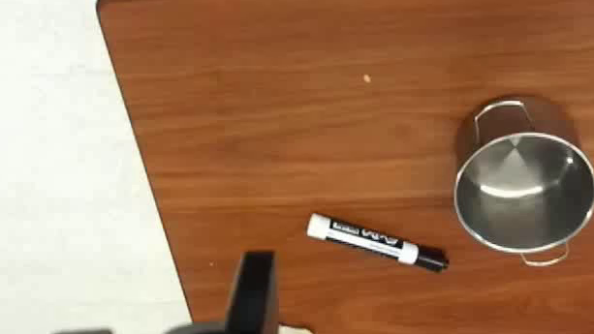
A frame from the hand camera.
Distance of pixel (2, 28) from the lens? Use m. 1.454
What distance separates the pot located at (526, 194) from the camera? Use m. 0.542
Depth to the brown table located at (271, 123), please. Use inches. 21.9
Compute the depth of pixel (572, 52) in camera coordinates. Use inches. 19.2
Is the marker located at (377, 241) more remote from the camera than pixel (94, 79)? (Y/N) N.
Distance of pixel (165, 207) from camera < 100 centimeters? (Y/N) Y.
